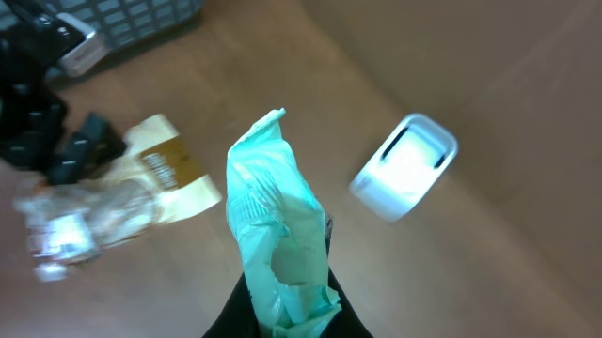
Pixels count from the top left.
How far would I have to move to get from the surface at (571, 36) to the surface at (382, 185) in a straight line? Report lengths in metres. Straight line: 0.254 m.
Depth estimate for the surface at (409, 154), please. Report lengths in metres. Estimated at 0.431 m.
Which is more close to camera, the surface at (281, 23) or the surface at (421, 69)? The surface at (421, 69) is nearer the lens.
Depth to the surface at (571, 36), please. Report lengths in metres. The camera is 0.304 m from the surface at (571, 36).
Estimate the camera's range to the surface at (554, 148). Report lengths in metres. The surface at (554, 148) sits about 0.365 m away.
